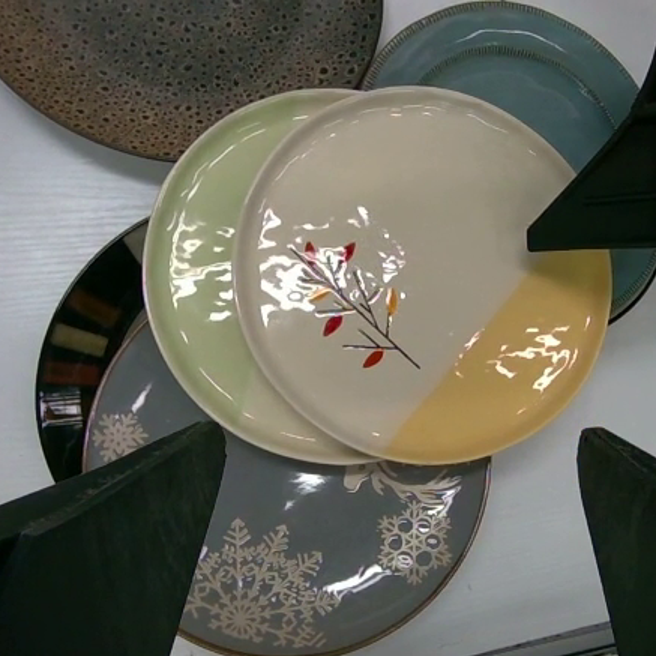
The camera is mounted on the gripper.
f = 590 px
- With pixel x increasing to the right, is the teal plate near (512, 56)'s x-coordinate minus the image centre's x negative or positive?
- Positive.
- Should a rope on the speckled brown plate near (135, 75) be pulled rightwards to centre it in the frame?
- Yes.
